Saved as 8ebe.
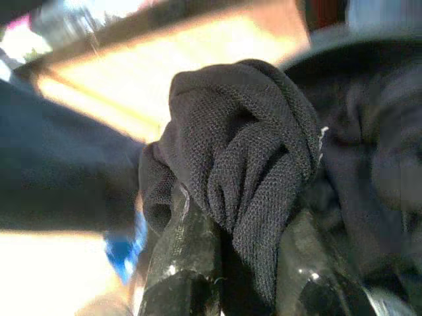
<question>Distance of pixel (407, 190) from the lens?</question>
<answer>About 19.2 centimetres.</answer>
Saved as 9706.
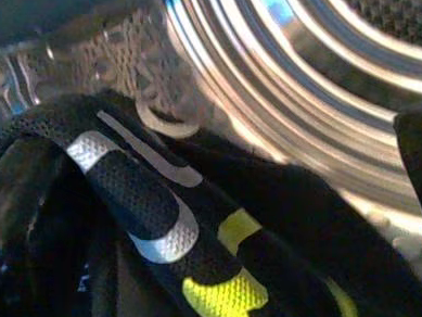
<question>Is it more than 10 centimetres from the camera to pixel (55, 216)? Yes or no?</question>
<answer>no</answer>
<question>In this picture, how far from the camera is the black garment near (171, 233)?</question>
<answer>Depth: 6.8 centimetres.</answer>
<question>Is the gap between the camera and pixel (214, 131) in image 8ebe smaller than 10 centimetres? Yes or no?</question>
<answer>yes</answer>
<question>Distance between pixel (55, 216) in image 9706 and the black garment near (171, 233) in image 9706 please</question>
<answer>Roughly 1.8 centimetres.</answer>
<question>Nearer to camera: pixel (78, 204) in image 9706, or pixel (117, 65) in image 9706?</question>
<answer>Pixel (78, 204) in image 9706 is the nearer one.</answer>
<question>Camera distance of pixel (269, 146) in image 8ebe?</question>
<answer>I'd estimate 6.8 centimetres.</answer>
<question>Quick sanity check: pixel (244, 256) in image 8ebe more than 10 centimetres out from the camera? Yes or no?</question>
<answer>no</answer>
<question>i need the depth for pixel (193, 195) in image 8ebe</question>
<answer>Its depth is about 6.8 centimetres.</answer>
